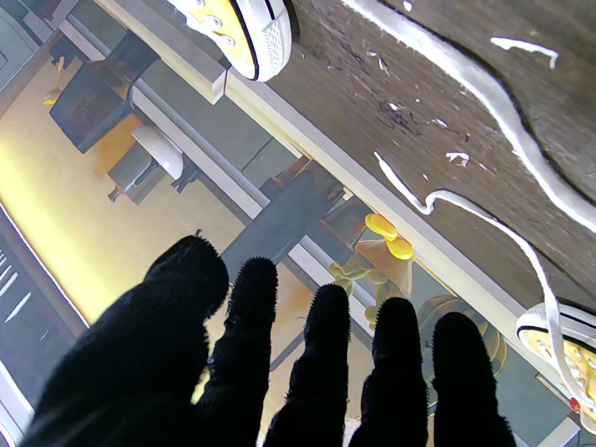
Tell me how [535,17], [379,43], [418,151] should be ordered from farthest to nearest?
[418,151], [379,43], [535,17]

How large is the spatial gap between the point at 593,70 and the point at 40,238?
0.713m

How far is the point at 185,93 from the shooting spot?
2.003 feet

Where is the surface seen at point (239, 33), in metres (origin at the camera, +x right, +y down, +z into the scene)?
(-0.038, -0.123, 0.227)

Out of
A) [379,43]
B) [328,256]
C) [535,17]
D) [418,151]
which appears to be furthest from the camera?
[328,256]

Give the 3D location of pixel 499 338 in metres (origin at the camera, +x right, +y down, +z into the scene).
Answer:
(0.252, 0.143, 0.411)

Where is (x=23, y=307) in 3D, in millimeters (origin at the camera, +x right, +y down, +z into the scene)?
(-453, 138, 557)

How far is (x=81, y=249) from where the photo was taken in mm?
564

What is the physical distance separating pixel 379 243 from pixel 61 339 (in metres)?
0.522

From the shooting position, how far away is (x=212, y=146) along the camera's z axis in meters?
0.578

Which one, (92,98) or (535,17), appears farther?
(92,98)

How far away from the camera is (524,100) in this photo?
0.133 metres

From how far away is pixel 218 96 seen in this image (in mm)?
597

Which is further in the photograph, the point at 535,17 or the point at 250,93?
the point at 250,93

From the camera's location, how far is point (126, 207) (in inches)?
22.53

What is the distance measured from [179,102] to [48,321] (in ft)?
1.387

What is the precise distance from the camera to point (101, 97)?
63.1cm

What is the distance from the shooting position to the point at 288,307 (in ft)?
1.624

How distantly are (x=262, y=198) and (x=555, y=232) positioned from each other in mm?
401

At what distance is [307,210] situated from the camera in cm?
51.4

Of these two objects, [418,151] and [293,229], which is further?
[293,229]

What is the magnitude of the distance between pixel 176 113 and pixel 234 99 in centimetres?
10.7

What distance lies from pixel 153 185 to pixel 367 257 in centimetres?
37.1
